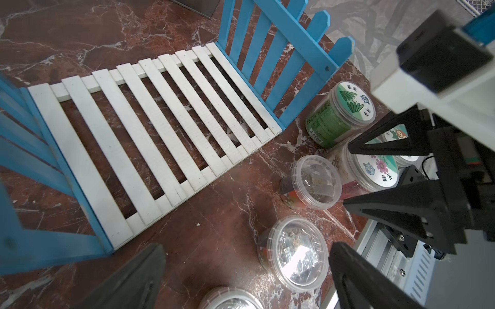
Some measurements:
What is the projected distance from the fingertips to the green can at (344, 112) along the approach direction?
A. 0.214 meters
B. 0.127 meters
A
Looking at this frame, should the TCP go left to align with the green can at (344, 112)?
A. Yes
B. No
B
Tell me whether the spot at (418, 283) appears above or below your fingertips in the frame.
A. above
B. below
B
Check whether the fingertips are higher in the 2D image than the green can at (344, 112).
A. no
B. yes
A
